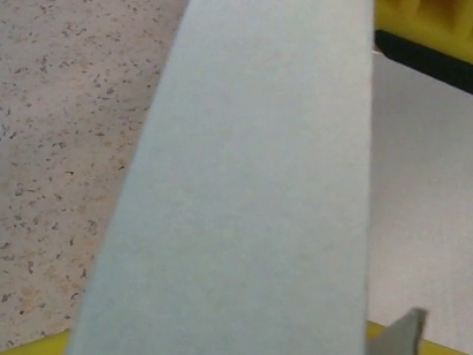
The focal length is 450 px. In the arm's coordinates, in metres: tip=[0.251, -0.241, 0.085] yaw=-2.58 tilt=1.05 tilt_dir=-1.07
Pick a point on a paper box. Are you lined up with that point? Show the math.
Paper box: pixel (219, 339)
Spot straight below the gripper: (236, 337)
Offset right in the picture ≈ -0.007 m
Offset up in the picture ≈ -0.013 m
Picture right, in the arm's axes = (cos(yaw), sin(yaw)) = (cos(-2.58), sin(-2.58)) = (-0.846, -0.533)
Picture up, in the arm's axes = (-sin(yaw), cos(yaw)) = (0.533, -0.846)
Move = offset right × picture right + offset up × picture up = -0.007 × (-0.846, -0.533) + (-0.013) × (0.533, -0.846) = (-0.001, 0.015) m
New position = tip + move = (0.251, -0.241) + (-0.001, 0.015) = (0.250, -0.226) m
Distance to move = √((-0.001)² + 0.015²) = 0.015 m
Lined up (within 0.02 m)? 0.015 < 0.02, so yes
